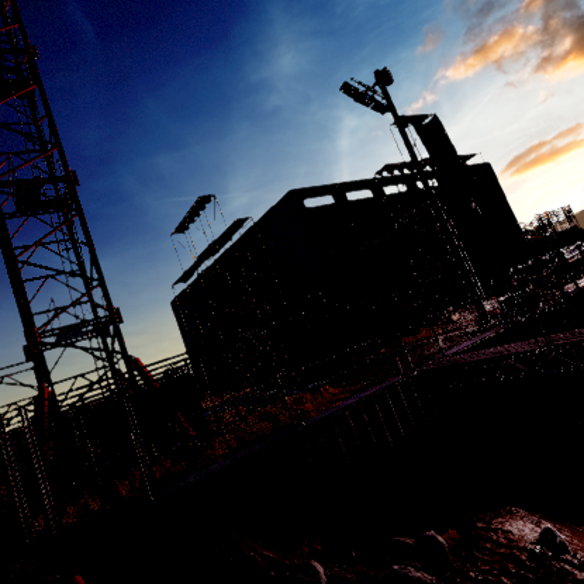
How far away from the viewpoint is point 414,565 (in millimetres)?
9307

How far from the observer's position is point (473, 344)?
15.6 meters

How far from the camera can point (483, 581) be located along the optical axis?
9357 mm

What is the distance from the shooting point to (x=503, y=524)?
12.3 m

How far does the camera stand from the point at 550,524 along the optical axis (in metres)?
13.2

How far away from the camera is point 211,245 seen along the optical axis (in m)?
36.7

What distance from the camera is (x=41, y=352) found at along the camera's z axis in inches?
496

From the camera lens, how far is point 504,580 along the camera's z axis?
9.57 metres

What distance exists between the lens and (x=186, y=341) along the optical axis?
169 feet
